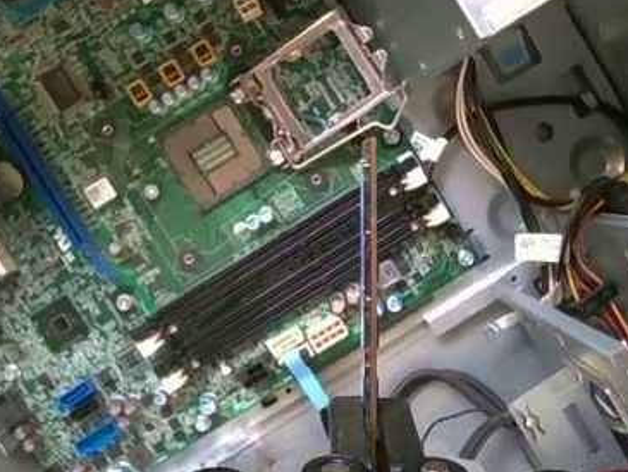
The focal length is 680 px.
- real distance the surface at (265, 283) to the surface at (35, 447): 14.2 cm
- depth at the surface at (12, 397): 33.9 cm
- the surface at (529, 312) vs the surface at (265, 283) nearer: the surface at (529, 312)
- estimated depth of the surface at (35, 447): 34.4 cm
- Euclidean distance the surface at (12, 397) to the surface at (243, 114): 18.0 cm
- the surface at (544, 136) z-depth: 35.1 cm
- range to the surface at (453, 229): 34.2 cm
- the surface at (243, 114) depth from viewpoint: 33.5 cm
